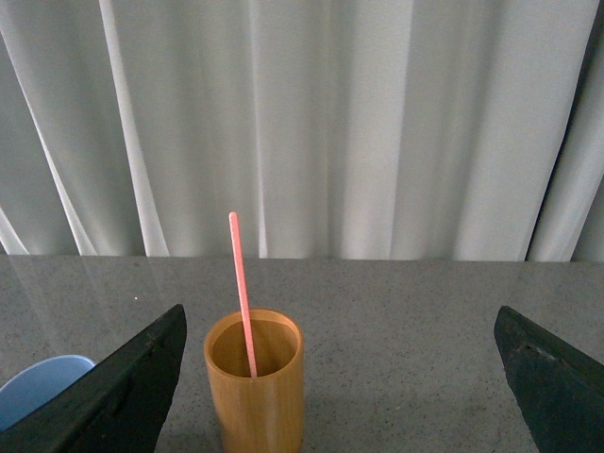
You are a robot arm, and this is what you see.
How far must the end effector travel sideways and vertically to aim directly at the blue cup at pixel (47, 377), in mm?
231 mm left; 204 mm down.
How much further along its pointing direction must the tool tip go to reach the level of the blue cup at pixel (47, 377), in mm?
140 mm.
